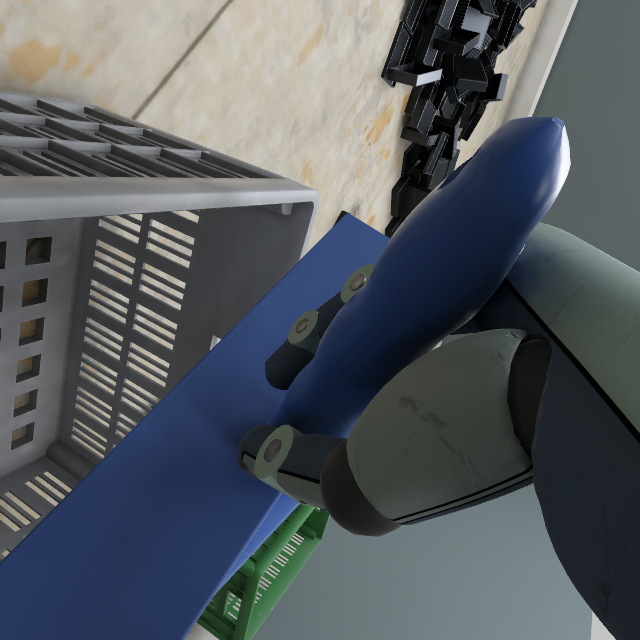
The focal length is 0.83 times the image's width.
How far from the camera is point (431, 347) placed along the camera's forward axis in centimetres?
10.2

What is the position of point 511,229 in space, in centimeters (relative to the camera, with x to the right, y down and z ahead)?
(2.8, -1.3, 7.7)

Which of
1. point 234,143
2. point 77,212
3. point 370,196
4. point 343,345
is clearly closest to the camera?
point 343,345

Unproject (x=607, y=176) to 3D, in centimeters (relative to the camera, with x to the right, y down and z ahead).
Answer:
(112.8, -56.3, 210.0)

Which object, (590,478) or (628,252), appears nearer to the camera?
(590,478)

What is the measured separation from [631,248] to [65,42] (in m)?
2.23

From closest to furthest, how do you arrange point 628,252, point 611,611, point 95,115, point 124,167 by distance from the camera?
point 611,611
point 124,167
point 95,115
point 628,252

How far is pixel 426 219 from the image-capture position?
0.09 meters

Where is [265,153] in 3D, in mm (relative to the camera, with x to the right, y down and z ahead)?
(-79, -242, 778)

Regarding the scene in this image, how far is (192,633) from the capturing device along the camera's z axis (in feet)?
4.61

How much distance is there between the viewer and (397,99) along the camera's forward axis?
112.7 cm

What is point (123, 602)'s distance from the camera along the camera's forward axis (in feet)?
0.44

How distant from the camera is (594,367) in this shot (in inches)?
2.64

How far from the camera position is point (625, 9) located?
6.296 ft

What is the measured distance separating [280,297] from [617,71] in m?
2.29

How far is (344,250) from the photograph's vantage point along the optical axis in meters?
0.24

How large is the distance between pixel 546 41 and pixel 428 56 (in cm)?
129.8

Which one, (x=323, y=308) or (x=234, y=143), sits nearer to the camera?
(x=323, y=308)

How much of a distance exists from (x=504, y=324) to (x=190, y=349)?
1.428ft

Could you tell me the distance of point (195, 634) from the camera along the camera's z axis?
1406 mm

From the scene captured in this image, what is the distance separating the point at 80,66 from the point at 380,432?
1.645ft

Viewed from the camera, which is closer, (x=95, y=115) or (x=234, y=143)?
(x=95, y=115)

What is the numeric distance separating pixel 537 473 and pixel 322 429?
0.213 ft
